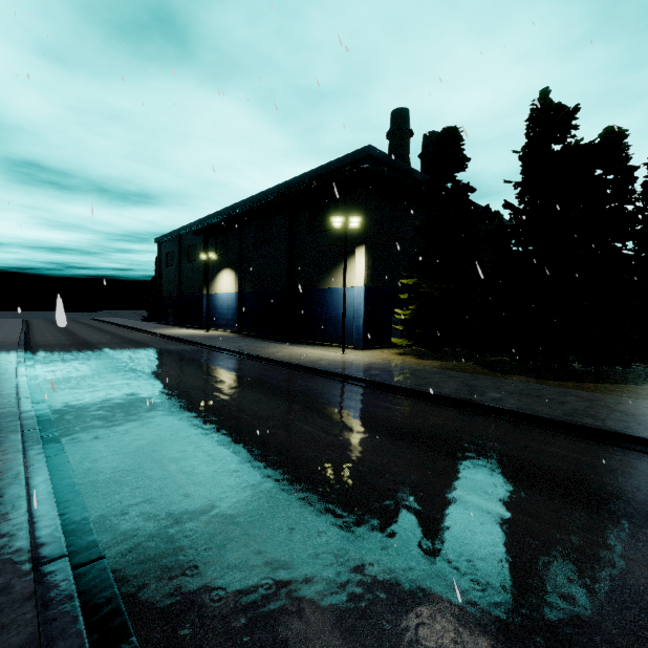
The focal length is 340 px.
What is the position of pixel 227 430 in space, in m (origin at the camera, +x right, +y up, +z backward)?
(-2.69, -2.95, -9.26)

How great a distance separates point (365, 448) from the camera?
8293 millimetres

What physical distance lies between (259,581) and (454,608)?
7.63 feet

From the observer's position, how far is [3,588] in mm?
3649

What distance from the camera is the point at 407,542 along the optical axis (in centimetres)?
495

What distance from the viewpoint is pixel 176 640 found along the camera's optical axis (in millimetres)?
3411

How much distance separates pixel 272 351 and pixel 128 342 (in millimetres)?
15503

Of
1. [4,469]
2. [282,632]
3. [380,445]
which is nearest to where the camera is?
[282,632]

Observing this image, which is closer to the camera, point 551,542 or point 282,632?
point 282,632

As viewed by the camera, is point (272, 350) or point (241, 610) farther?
point (272, 350)

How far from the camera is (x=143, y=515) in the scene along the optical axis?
5.42m

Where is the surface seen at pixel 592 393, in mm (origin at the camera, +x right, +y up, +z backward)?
(10655, -2769, -13432)

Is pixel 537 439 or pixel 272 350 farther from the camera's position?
pixel 272 350

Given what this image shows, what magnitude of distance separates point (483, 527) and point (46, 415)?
11745 millimetres

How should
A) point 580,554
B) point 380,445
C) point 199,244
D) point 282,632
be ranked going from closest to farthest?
point 282,632 < point 580,554 < point 380,445 < point 199,244

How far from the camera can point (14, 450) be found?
709 cm

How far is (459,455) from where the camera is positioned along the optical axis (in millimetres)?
8005

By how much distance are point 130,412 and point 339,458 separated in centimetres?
714

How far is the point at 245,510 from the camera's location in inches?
222

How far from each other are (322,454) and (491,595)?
432cm

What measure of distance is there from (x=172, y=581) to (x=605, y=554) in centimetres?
593

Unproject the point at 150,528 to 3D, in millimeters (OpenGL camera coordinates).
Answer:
(-2655, -3138, -5098)

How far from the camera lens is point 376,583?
13.8 feet
